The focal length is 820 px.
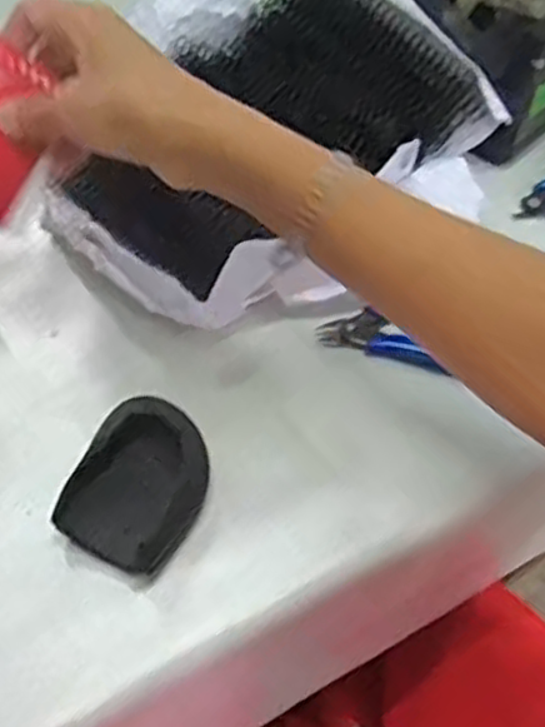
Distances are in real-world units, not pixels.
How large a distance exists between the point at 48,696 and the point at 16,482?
4.59 inches

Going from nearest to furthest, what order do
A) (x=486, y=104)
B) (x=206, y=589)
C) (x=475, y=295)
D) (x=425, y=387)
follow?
(x=475, y=295) → (x=206, y=589) → (x=425, y=387) → (x=486, y=104)

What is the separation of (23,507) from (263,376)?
0.152m

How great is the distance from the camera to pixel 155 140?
37.2cm

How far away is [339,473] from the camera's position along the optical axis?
0.445 m

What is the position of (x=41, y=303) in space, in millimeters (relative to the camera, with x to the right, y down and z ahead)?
(-142, -36, 500)

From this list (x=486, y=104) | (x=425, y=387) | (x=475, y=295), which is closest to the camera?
(x=475, y=295)

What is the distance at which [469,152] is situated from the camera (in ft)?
1.865

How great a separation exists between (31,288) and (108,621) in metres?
0.218

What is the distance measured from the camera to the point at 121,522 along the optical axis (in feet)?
1.328

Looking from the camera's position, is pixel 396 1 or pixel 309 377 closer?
pixel 309 377

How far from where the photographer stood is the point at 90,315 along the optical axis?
1.618 feet

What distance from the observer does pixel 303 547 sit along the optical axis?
417mm

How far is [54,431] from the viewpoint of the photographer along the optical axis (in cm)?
45.6

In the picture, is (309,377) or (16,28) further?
(309,377)

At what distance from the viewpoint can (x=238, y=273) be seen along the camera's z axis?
1.479ft

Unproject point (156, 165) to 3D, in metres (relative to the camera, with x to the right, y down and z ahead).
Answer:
(-0.053, -0.089, 0.379)

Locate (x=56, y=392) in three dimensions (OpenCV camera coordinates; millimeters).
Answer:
(-125, 17, 469)

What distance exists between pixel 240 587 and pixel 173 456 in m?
0.075

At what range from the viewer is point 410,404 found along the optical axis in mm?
467

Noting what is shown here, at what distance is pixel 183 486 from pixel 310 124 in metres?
0.262

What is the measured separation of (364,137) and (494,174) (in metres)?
0.097

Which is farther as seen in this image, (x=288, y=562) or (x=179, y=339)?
(x=179, y=339)
